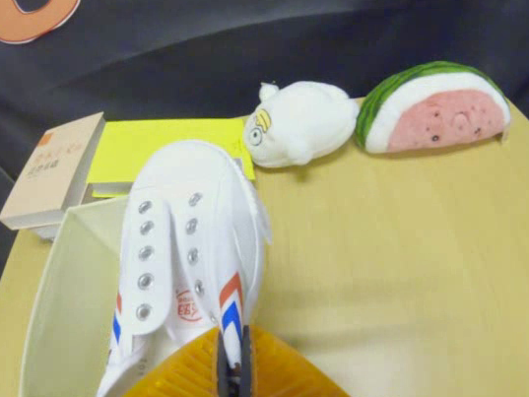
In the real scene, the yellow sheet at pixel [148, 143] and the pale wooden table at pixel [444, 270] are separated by 50.7 cm, point to point.
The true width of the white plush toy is 18.0 cm.
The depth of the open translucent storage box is 28.3 cm.
